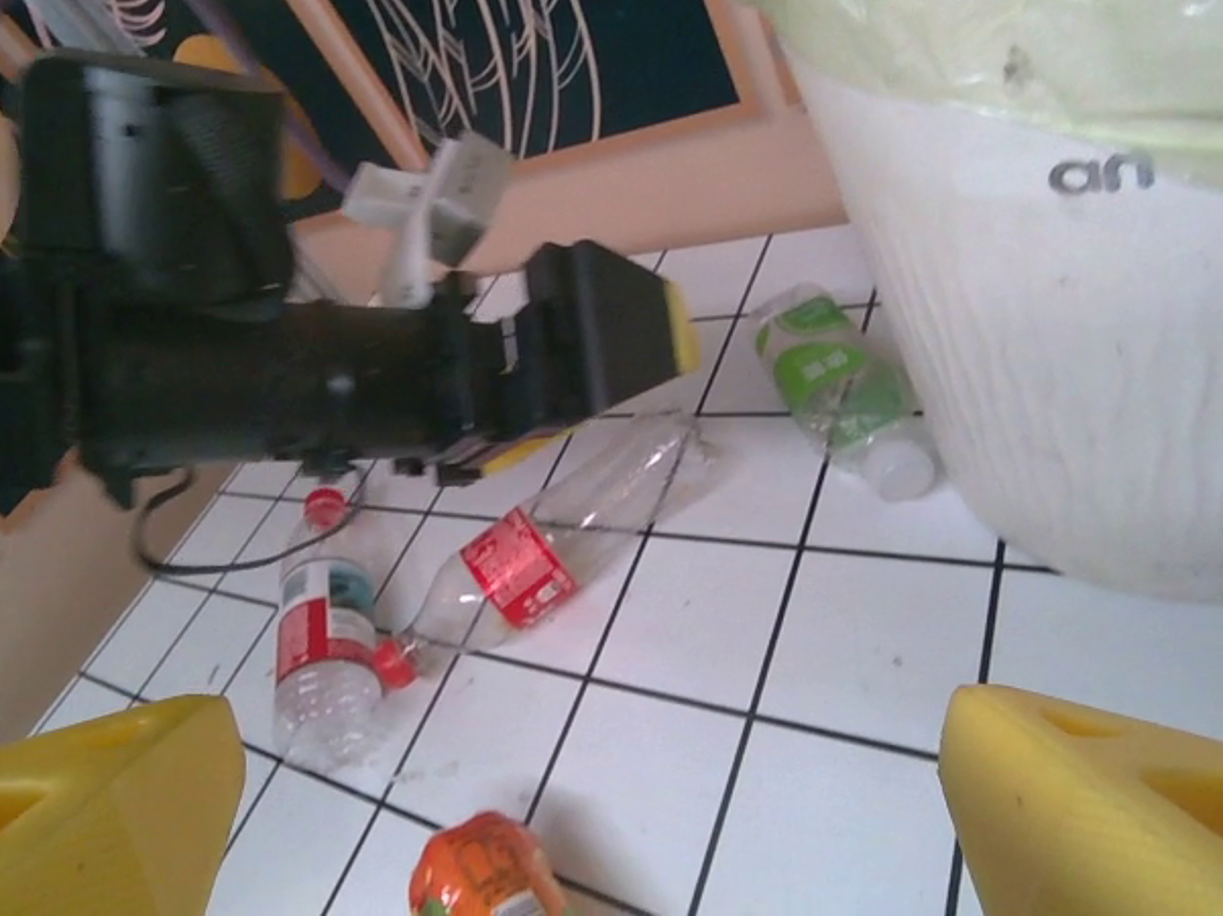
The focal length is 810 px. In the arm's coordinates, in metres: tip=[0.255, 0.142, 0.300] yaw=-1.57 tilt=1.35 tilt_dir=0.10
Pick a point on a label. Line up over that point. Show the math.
Label: pixel (511, 560)
Where the gripper would land: below the picture
Error right in the picture ≈ -0.154 m
Error up in the picture ≈ 0.259 m
Picture right, in the arm's axes = (cos(yaw), sin(yaw)) = (cos(-1.57), sin(-1.57)) = (0.001, -1.000)
Picture up, in the arm's axes = (-sin(yaw), cos(yaw)) = (1.000, 0.001)
Move = error right · picture right + error up · picture up = -0.154 · (0.001, -1.000) + 0.259 · (1.000, 0.001) = (0.259, 0.154) m
Goal = tip + move = (0.255, 0.142) + (0.259, 0.154) = (0.514, 0.296) m
Distance to move = √(0.259² + 0.154²) = 0.301 m
Lined up before the move (within 0.02 m)? 0.301 ≥ 0.02, so no
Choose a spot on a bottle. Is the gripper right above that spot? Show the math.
Bottle: pixel (849, 397)
Where the gripper would land: below the picture
Error right in the picture ≈ 0.052 m
Error up in the picture ≈ 0.303 m
Picture right, in the arm's axes = (cos(yaw), sin(yaw)) = (cos(-1.57), sin(-1.57)) = (0.001, -1.000)
Picture up, in the arm's axes = (-sin(yaw), cos(yaw)) = (1.000, 0.001)
Move = error right · picture right + error up · picture up = 0.052 · (0.001, -1.000) + 0.303 · (1.000, 0.001) = (0.303, -0.052) m
Goal = tip + move = (0.255, 0.142) + (0.303, -0.052) = (0.558, 0.090) m
Distance to move = √(0.303² + (-0.052)²) = 0.307 m
Lined up (within 0.02 m)? 0.307 ≥ 0.02, so no
